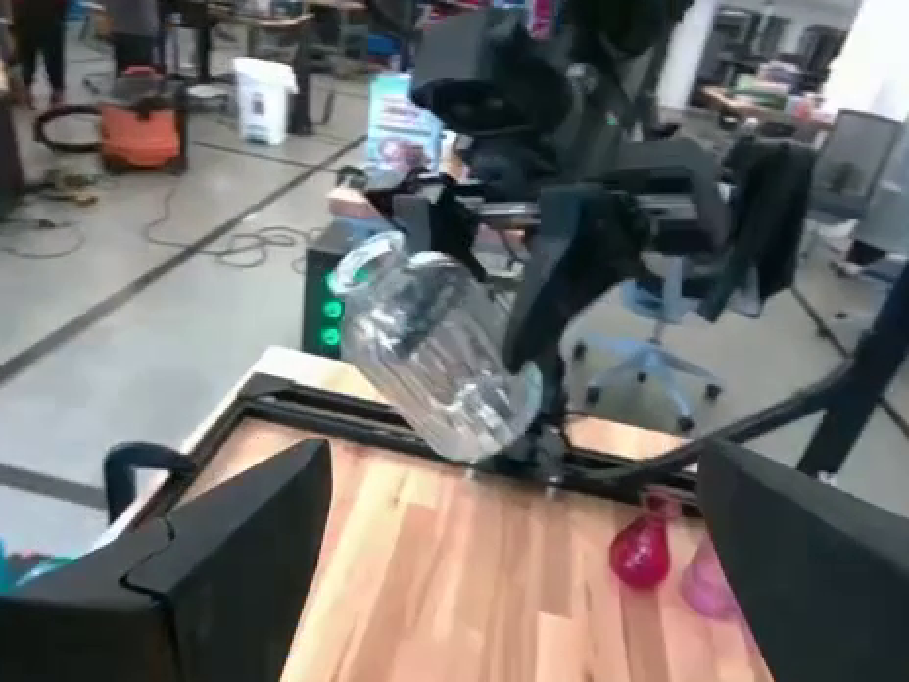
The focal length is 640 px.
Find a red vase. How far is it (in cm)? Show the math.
Position in the image: (639, 547)
Edge pixels: (635, 586), (651, 491)
Size in pixels = sqrt((651 - 635)**2 + (586 - 491)**2) = 96 px
Physical size ~ 10.8 cm
Depth = focal length * physical size / size in pixels = 640 * 10.8 / 96 = 72.0 cm
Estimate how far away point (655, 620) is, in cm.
67.2
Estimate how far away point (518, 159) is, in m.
0.29
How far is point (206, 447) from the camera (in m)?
0.77
